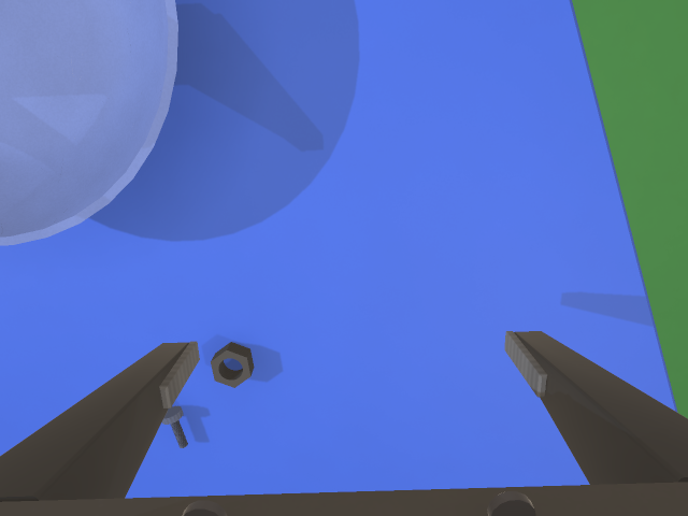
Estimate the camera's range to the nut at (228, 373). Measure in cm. 20.4 centimetres
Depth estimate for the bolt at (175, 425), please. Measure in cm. 20.8 centimetres
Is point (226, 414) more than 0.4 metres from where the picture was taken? no
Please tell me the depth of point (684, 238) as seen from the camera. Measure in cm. 103.1 centimetres
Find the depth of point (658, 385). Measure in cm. 21.2 centimetres
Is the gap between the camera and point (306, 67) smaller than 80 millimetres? no
